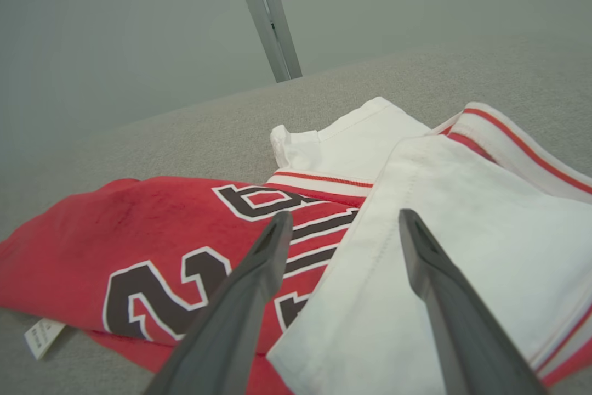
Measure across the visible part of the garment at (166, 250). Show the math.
Real size ≈ 10.4 cm
Endpoints: (141, 364), (183, 178)
Size in pixels = √((183 - 141)² + (364 - 178)²) = 191 px
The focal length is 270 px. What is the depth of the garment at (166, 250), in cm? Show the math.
Distance = focal length · real size / size in pixels = 270 · 10.4 / 191 = 14.7 cm
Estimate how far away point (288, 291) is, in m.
0.13
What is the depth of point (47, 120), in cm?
71.0
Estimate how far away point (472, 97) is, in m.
0.25
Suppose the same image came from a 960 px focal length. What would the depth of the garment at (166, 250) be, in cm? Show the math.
Distance = focal length · real size / size in pixels = 960 · 10.4 / 191 = 52.3 cm
